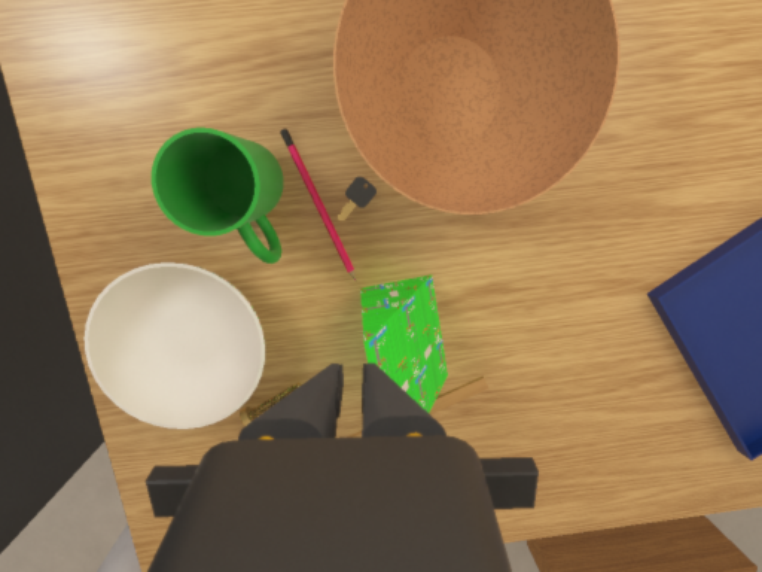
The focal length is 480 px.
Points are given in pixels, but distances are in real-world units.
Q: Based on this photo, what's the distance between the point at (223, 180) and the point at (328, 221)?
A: roughly 97 mm
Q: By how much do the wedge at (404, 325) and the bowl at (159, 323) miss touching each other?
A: roughly 88 mm
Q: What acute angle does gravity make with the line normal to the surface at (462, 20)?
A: roughly 46 degrees
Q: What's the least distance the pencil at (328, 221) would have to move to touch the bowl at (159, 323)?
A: roughly 90 mm
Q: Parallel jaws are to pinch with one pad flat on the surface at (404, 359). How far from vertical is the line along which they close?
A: roughly 66 degrees
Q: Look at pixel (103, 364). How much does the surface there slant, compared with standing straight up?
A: roughly 20 degrees
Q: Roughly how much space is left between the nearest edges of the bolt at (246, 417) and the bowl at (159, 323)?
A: roughly 23 mm
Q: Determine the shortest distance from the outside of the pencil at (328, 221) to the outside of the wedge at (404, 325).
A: roughly 9 mm
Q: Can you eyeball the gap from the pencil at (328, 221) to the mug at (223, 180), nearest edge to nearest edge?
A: roughly 13 mm
